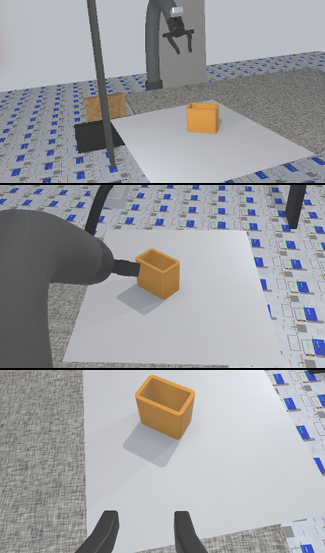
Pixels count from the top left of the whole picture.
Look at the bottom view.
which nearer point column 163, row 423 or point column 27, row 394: point column 163, row 423
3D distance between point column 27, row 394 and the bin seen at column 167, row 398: 35 cm
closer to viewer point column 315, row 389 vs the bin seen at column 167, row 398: the bin seen at column 167, row 398
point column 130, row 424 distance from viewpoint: 43 cm
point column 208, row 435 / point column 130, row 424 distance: 17 cm
